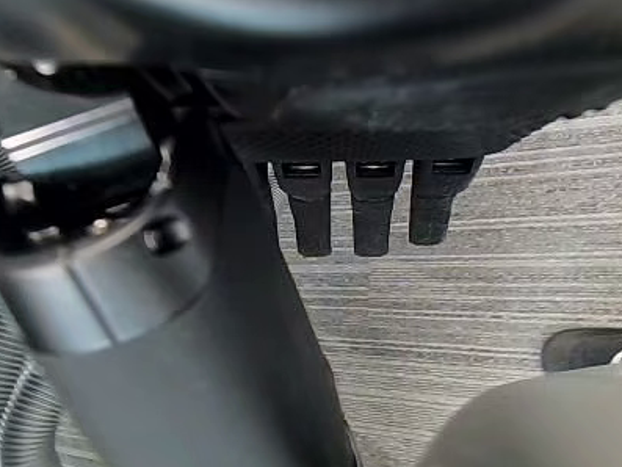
How far is point (321, 209) from me, looking through this camera? Reply in plain English. -> That's 14.6 centimetres.
Quick one: depth of point (307, 345)? Reply in plain English. -> That's 7.4 centimetres.
How far off is point (213, 343) from whoever took this picture? Reply in plain English. -> About 5.6 centimetres from the camera.
From the camera, how far is point (309, 171)? Reply in plain English. -> The camera is 11.5 centimetres from point (309, 171).
How far off is point (608, 423) from whoever took this picture? Reply in plain English. -> I'd estimate 14.4 centimetres.
